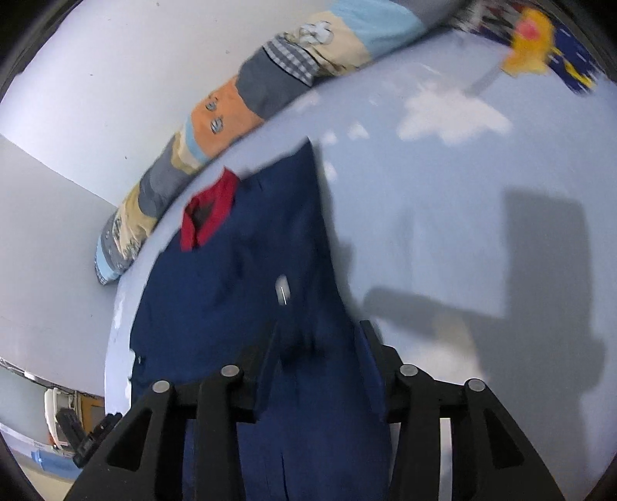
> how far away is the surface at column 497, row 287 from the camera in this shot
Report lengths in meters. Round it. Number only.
0.12
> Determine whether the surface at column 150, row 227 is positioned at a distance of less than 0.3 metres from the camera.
No
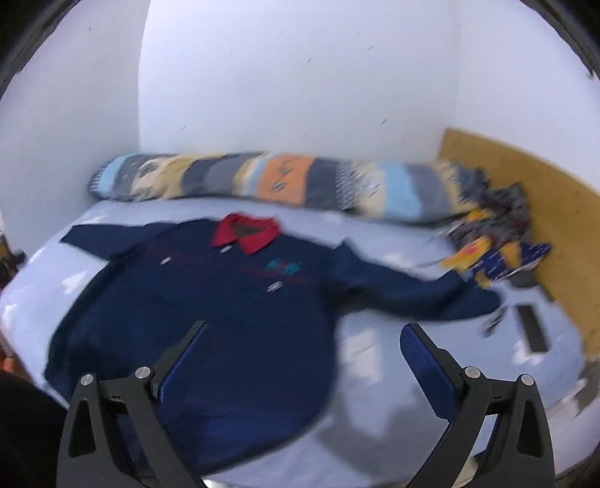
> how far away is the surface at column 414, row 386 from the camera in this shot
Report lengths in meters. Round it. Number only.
0.27
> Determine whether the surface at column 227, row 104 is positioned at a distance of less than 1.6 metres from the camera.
Yes
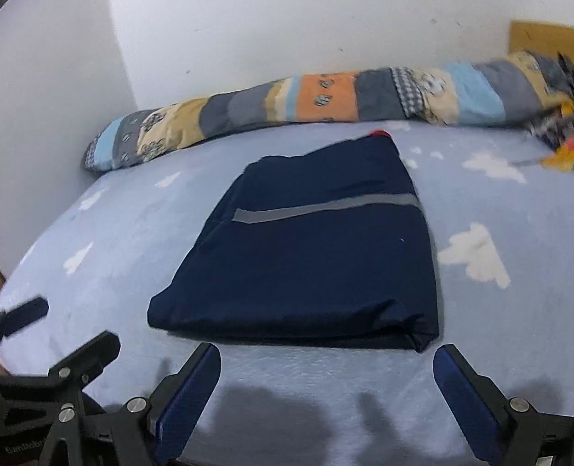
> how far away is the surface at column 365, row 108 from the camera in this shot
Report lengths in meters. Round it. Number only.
0.67
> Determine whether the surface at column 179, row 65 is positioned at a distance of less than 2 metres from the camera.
Yes
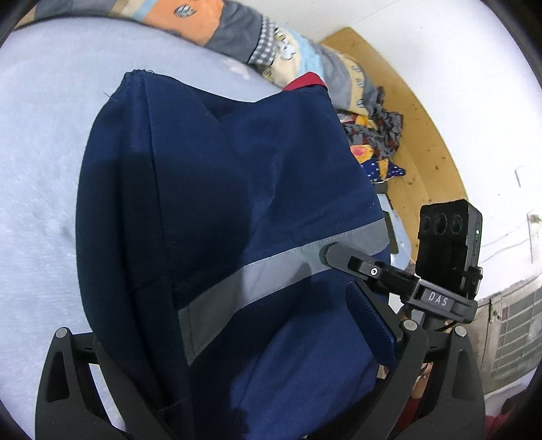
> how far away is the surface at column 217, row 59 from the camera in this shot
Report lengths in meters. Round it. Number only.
0.36
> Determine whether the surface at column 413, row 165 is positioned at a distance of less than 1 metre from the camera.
Yes
